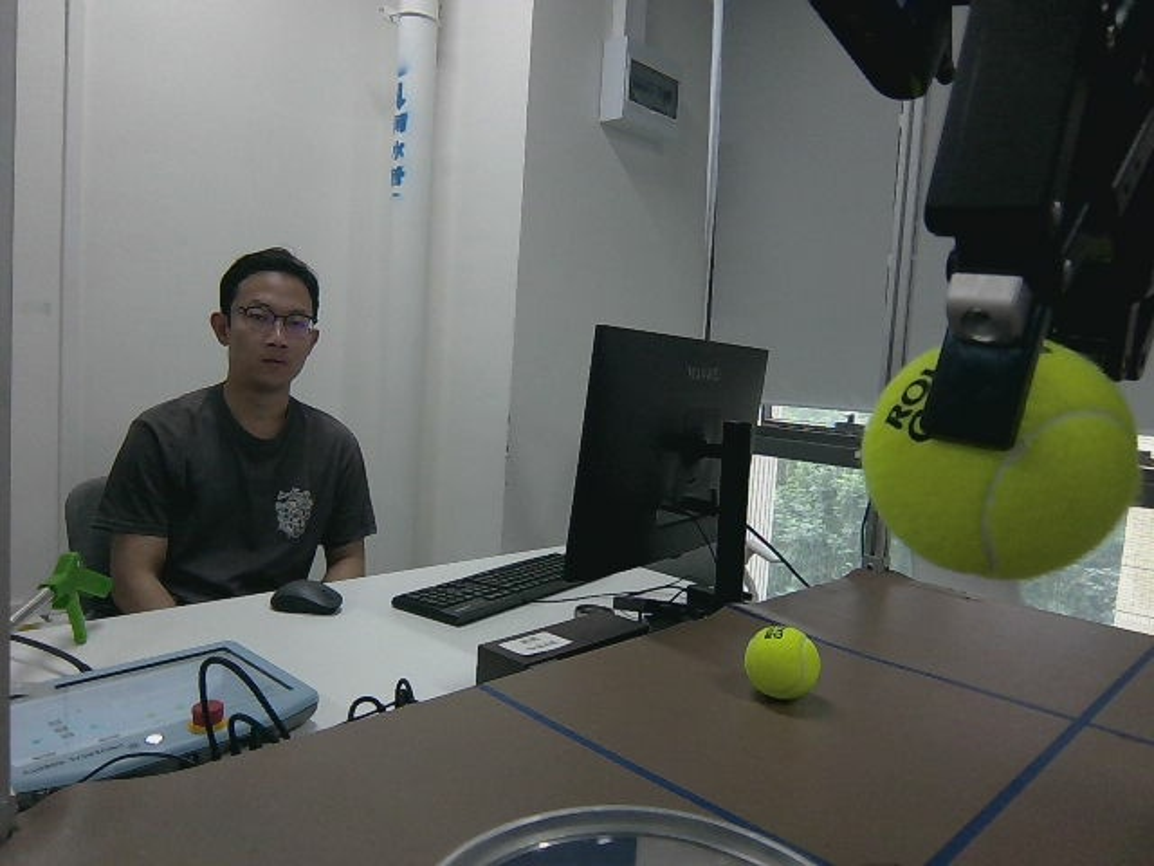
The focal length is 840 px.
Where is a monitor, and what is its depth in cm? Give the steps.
Position in the image: (655, 488)
Endpoints: (654, 562), (684, 338)
Size in the image = sqrt((684 - 654)^2 + (562 - 338)^2) = 226 px
Actual size ≈ 31.0 cm
Distance from the camera = focal length * actual size / size in the image = 840 * 31.0 / 226 = 115.2 cm
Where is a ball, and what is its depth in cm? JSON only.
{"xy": [987, 513], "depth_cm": 20.9}
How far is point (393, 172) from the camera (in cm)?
245.6
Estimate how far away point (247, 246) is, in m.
2.308
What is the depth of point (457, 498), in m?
2.451
